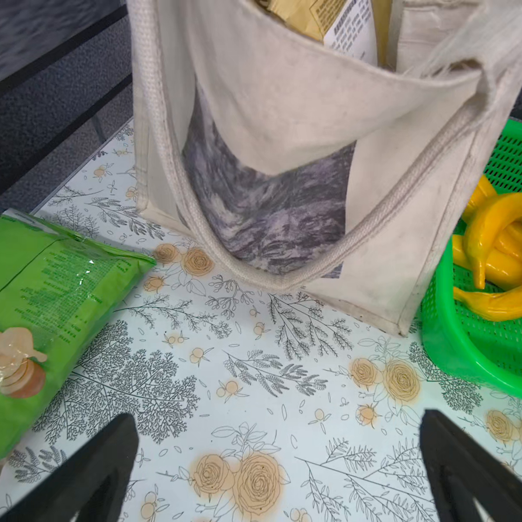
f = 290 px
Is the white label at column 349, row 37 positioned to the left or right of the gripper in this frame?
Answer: My answer: right.
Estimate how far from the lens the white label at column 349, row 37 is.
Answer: I'd say 8.3 in.
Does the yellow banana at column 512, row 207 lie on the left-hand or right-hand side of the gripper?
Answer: For the yellow banana at column 512, row 207, it's right.
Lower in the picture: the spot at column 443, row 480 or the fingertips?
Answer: The spot at column 443, row 480 is lower in the picture.
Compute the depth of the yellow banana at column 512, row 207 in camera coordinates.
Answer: Looks like 14.4 in.
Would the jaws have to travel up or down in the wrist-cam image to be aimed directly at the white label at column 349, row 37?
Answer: Go up to aim at the white label at column 349, row 37.
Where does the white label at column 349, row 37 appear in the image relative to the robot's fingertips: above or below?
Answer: In the image, the white label at column 349, row 37 is above the robot's fingertips.
